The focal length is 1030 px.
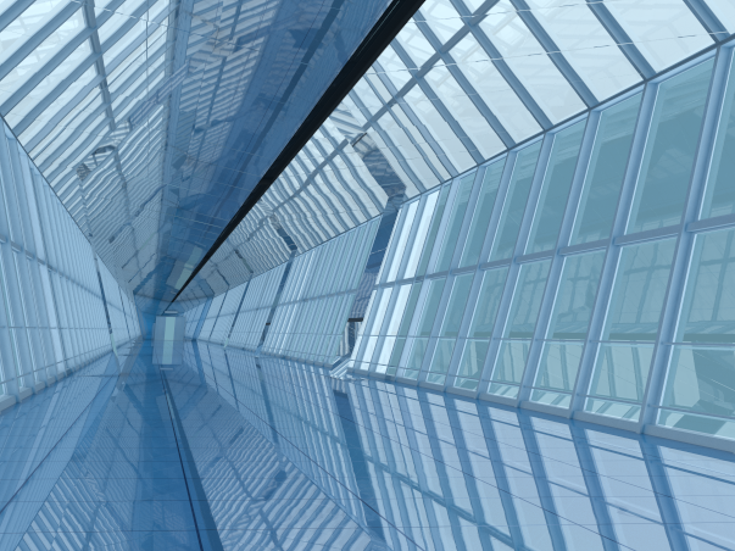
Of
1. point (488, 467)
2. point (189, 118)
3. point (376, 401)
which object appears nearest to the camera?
point (488, 467)

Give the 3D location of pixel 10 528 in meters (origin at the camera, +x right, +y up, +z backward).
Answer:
(-1.75, -1.19, -5.59)

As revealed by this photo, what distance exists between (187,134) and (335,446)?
7.63 m

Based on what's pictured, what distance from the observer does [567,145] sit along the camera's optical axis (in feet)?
123

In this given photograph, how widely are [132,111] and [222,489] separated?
30.3 ft

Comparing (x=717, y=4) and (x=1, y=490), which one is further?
(x=717, y=4)

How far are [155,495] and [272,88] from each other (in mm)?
6210

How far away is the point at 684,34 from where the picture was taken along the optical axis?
11.4 metres

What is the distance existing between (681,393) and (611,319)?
11.2 ft

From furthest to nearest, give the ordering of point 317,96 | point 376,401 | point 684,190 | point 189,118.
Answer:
point 684,190 > point 376,401 > point 189,118 > point 317,96

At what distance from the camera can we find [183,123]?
15.2 m

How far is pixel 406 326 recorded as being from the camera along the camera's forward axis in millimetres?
41059

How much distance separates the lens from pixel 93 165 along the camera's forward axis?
2165 cm

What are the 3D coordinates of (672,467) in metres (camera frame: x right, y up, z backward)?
(2.42, -1.46, -8.76)

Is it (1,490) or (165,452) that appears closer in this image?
(1,490)

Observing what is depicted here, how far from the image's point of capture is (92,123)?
16.9 m

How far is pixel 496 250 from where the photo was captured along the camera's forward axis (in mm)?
36405

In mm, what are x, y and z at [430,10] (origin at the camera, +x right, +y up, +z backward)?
(533, 2196, -8462)

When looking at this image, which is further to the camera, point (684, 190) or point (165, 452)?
point (684, 190)

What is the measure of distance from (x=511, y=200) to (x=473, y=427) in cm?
2593

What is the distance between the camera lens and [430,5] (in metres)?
8.29

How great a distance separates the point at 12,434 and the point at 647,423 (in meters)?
6.51

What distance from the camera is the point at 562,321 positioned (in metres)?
33.6
